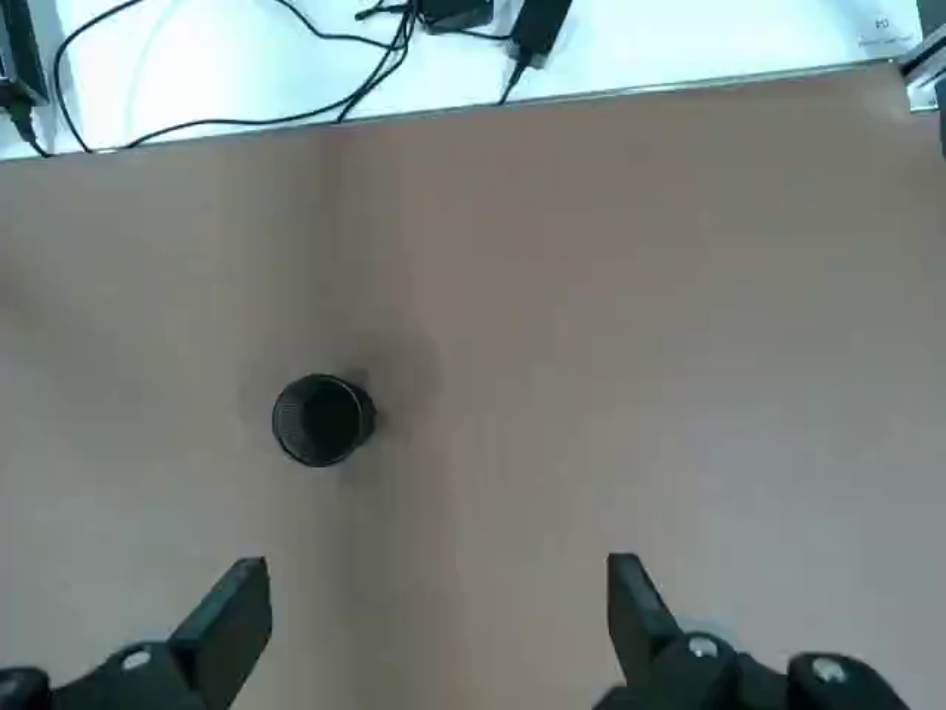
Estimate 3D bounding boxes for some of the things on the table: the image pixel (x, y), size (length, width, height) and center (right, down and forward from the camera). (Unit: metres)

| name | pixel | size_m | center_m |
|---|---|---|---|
| black cup | [318, 420] | [0.093, 0.090, 0.080] | [-0.151, 0.069, 0.610] |

